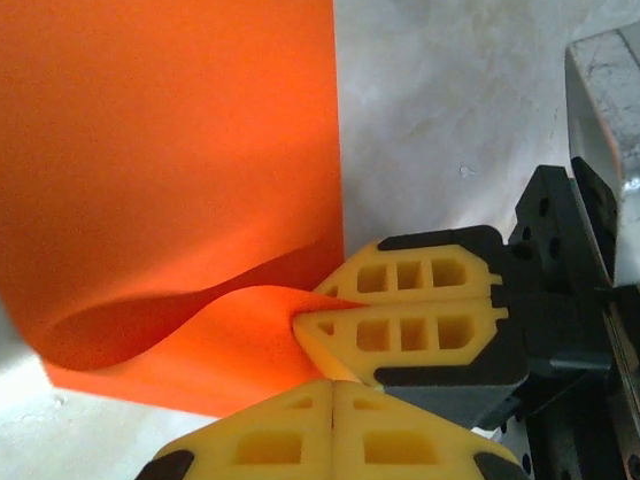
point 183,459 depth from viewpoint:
6 centimeters
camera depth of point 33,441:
10 centimeters
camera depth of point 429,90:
18 centimeters
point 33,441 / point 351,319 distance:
8 centimeters
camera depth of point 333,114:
15 centimeters
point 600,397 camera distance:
12 centimeters
